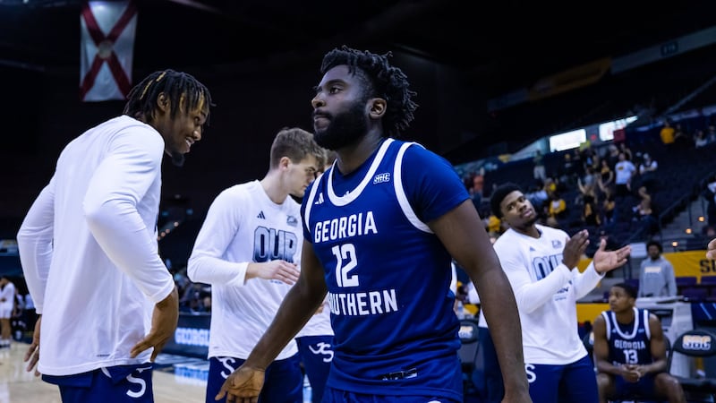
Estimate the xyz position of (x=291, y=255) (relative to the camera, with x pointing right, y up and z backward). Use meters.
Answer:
(-0.38, -0.31, -3.58)

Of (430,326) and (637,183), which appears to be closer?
(430,326)

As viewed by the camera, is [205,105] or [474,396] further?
[474,396]

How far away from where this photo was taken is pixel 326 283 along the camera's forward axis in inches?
83.3

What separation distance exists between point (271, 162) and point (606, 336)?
150 inches

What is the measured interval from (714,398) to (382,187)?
17.4 ft

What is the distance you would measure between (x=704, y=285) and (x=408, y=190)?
909 cm

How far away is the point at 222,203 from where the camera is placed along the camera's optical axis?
3.29m

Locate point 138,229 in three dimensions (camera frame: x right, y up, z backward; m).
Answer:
(-0.66, -0.09, -1.88)

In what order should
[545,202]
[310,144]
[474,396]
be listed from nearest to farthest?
1. [310,144]
2. [474,396]
3. [545,202]

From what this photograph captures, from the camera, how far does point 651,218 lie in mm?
12227

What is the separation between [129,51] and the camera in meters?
17.2

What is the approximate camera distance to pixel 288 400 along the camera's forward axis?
319 centimetres

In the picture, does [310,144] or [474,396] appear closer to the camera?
[310,144]

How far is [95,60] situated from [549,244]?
1641 centimetres

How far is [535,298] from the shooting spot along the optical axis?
12.2 feet

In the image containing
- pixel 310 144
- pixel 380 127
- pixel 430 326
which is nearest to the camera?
pixel 430 326

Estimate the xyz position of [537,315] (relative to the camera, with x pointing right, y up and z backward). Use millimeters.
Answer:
(1136, -722, -3928)

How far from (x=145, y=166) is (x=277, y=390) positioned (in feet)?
5.34

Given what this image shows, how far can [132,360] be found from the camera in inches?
81.2

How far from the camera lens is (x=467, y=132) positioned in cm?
2553

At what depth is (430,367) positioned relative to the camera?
1750 millimetres

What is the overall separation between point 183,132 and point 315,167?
4.55 ft
